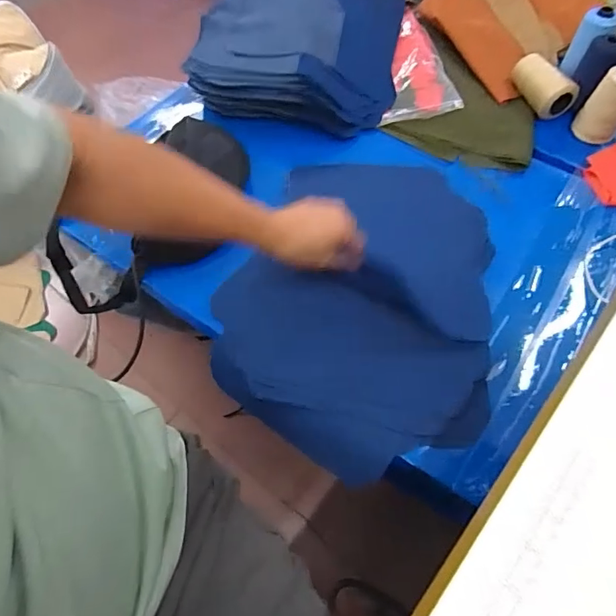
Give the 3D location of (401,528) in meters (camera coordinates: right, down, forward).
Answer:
(0.176, 0.419, 0.892)

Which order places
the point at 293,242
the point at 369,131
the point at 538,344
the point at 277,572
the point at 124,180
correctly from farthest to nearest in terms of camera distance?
the point at 369,131 > the point at 538,344 > the point at 293,242 > the point at 277,572 > the point at 124,180

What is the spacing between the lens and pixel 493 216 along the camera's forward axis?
0.741 metres

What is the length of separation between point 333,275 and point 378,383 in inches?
5.80

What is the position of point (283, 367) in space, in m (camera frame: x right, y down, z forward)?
(-0.032, 0.075, 0.589)

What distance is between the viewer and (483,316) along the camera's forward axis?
0.640 m

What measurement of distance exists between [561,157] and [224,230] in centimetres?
64.1

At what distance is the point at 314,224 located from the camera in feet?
1.616

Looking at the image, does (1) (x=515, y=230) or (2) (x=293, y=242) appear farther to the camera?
(1) (x=515, y=230)

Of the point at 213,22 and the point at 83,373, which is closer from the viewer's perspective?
the point at 83,373

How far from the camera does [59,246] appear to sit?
731mm

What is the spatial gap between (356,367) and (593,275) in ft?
1.248

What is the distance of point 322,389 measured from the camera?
0.572 metres

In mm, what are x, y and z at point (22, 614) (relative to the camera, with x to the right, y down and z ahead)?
(-157, 168, 247)

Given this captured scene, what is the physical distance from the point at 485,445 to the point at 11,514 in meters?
0.474

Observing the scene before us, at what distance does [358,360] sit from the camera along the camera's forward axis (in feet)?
1.919

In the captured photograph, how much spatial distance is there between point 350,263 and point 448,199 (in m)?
0.278

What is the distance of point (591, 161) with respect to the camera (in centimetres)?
78.7

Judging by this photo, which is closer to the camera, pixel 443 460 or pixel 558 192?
pixel 443 460

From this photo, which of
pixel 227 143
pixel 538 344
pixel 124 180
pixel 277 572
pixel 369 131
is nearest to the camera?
pixel 124 180

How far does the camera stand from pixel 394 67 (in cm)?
87.4

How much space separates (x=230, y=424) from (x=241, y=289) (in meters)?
0.517

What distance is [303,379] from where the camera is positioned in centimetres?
57.8
